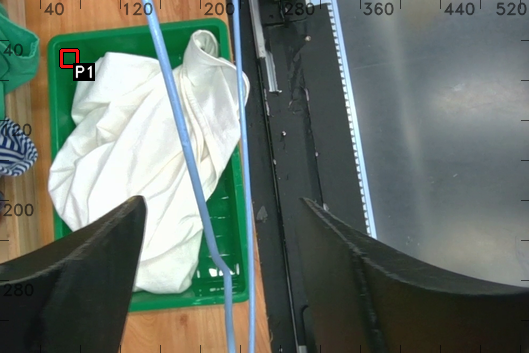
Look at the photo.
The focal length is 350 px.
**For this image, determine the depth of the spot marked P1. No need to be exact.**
Around 50 cm.

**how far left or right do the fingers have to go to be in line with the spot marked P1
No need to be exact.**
Left 22 cm.

